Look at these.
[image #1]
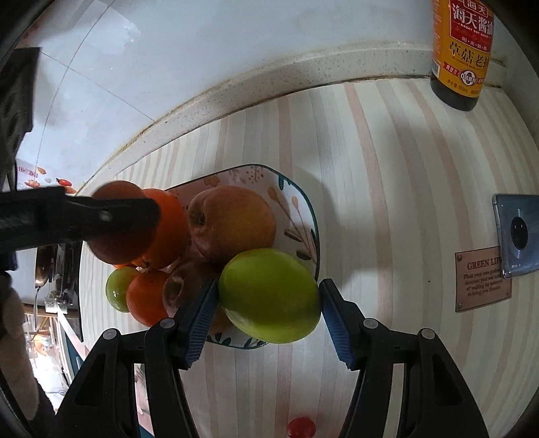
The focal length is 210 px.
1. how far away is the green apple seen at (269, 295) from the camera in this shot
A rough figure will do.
10 centimeters.
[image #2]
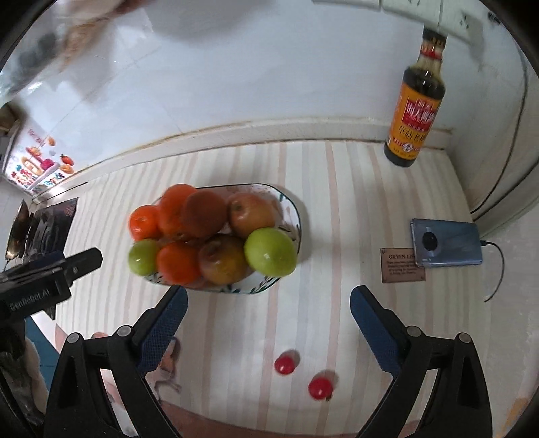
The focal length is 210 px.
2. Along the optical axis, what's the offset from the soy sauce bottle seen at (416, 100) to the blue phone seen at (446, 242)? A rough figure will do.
5 centimeters.
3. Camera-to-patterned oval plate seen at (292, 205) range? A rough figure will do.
27 centimeters.
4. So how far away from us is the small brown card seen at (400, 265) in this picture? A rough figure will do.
24 centimeters.
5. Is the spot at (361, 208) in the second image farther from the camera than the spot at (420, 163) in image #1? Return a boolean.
True
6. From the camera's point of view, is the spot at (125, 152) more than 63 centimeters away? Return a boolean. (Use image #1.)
False
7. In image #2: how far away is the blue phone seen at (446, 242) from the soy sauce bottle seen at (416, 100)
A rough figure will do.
21 centimeters.
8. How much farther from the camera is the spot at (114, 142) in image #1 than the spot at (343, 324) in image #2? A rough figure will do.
6 centimeters.
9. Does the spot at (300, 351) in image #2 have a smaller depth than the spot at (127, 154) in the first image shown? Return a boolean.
True
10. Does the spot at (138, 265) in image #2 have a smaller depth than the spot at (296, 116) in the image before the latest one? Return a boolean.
False
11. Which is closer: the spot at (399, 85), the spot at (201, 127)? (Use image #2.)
The spot at (399, 85).
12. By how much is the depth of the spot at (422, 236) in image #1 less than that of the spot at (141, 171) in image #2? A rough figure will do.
28 centimeters.
